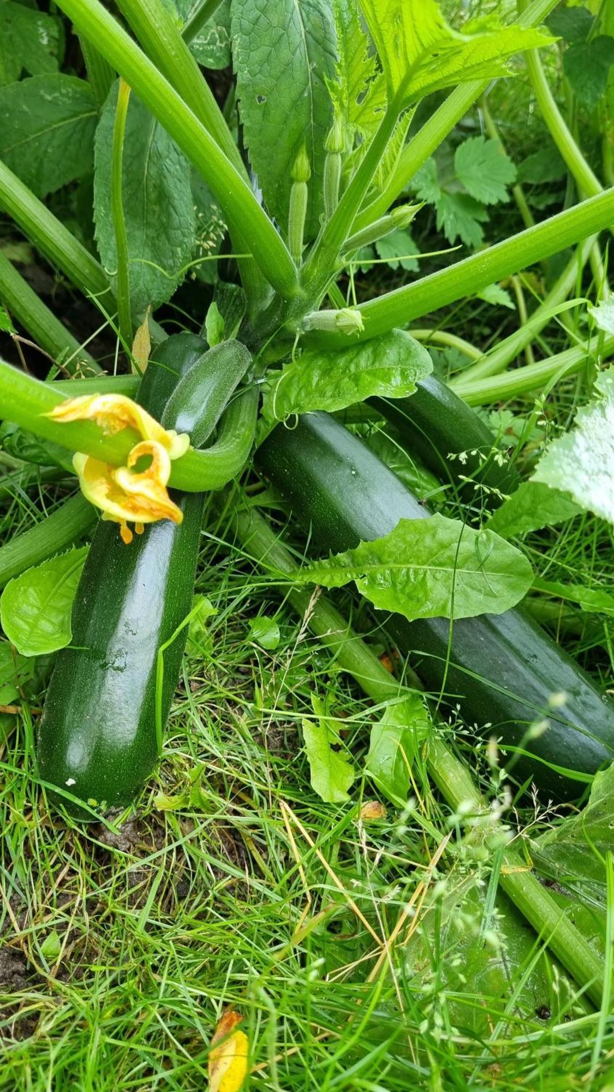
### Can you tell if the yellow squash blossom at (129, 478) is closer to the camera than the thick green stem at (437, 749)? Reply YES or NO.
YES

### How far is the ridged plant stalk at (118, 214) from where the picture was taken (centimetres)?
~67.5 centimetres

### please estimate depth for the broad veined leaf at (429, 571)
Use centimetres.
~65.9 centimetres

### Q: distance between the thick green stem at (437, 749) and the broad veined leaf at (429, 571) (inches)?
~3.9 inches

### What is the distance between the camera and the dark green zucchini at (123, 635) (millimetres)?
~600 millimetres

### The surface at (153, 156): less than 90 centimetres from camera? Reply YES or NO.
YES

